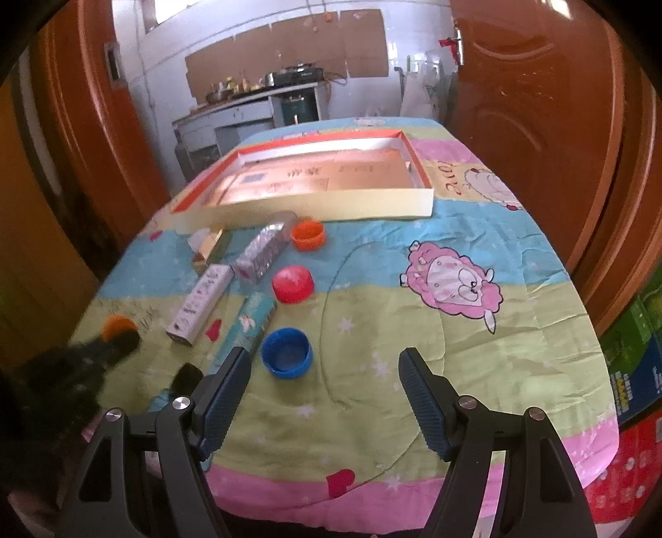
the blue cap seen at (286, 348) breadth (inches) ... 1.2
